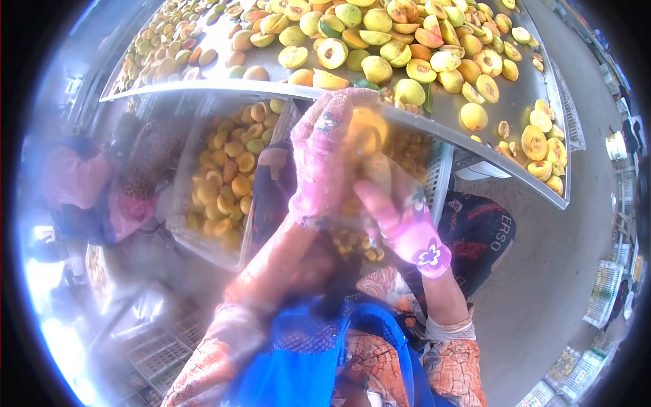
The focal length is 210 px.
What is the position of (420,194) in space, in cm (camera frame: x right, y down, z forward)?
(8.5, -1.4, 19.5)

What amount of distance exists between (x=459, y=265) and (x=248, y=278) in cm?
31.5

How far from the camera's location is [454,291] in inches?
8.96

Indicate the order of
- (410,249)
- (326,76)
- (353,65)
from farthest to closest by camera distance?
(353,65)
(326,76)
(410,249)

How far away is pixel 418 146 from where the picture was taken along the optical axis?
60.0 centimetres

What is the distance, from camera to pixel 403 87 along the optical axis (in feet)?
1.013

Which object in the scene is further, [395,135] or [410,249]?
[395,135]

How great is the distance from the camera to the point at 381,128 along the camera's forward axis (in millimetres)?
189

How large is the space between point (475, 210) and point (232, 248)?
2.090ft

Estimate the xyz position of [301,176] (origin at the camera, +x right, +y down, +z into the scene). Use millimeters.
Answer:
(-30, -29, 184)

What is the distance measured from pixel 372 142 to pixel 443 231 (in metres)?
0.245

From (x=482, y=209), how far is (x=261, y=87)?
451mm

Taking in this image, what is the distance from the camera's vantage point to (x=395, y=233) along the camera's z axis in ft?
0.635

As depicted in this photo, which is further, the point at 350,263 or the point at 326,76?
the point at 350,263

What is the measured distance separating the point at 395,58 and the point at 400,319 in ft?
1.558

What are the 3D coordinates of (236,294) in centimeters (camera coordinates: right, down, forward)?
(-14.3, 12.4, 25.9)

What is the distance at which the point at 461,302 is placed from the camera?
0.239 meters

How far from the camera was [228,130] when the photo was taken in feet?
1.917

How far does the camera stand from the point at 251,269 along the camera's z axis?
262 mm

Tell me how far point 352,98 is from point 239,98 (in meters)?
0.624

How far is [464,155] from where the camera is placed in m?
0.403

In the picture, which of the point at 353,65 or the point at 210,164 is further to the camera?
the point at 210,164

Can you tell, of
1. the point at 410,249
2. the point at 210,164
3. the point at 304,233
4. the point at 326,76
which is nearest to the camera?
the point at 410,249
